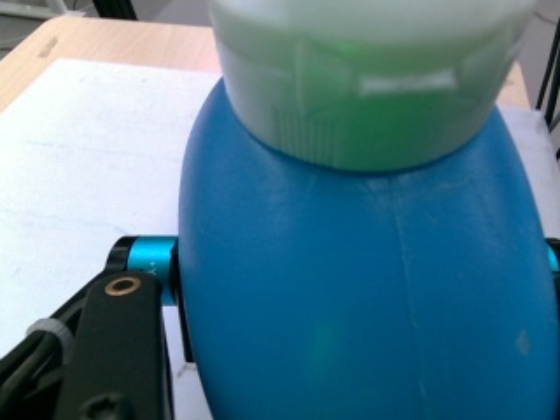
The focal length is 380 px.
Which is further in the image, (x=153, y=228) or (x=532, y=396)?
(x=153, y=228)

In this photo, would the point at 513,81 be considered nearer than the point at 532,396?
No

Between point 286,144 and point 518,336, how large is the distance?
0.053 metres

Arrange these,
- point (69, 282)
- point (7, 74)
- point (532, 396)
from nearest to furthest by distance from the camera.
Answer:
point (532, 396) < point (69, 282) < point (7, 74)

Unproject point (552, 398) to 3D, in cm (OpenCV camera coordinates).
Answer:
(4.7, 3.2, 6.2)

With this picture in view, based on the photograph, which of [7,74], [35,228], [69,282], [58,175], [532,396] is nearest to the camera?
[532,396]

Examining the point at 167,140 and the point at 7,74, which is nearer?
the point at 167,140

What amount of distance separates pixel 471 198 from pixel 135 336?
6.5 centimetres

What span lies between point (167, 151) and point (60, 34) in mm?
287

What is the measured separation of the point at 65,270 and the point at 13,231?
6.1 centimetres

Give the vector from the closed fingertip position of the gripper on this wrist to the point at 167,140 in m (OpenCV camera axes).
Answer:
(-0.114, -0.068, 0.227)

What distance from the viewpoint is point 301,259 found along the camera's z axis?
0.216 ft

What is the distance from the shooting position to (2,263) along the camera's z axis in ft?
0.901

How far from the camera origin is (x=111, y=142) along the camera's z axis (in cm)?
34.4

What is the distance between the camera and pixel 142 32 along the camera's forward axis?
0.489m

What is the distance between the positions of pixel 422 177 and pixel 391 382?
36 mm

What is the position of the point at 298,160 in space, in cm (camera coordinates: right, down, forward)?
(0.4, -0.9, 7.2)

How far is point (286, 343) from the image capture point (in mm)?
64

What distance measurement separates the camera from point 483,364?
0.199ft

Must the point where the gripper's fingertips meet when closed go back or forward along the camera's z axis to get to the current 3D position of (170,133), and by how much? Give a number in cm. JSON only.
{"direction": "forward", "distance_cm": 23.2}

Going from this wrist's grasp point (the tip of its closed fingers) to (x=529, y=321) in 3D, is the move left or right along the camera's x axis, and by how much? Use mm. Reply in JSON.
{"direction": "right", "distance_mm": 28}

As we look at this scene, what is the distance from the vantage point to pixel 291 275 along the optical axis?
0.066m

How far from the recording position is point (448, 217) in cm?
6.7

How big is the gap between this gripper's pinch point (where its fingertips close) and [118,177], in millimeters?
254

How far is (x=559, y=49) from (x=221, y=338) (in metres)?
0.392

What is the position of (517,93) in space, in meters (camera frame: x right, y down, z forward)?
(0.241, -0.118, 0.371)

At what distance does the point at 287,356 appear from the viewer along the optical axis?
6.3cm
